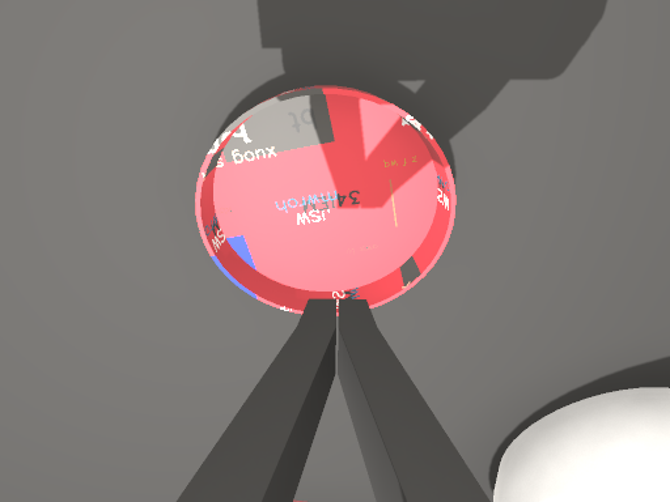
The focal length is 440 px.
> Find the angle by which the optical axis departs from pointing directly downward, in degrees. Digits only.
35
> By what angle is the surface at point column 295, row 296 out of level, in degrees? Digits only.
79
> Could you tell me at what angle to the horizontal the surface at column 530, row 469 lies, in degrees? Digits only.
69
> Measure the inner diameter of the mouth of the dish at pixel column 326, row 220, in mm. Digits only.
95
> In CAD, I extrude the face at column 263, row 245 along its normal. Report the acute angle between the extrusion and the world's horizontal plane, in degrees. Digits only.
90
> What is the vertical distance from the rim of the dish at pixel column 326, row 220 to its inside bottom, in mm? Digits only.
12
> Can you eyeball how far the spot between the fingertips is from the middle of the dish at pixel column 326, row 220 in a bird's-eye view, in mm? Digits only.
6
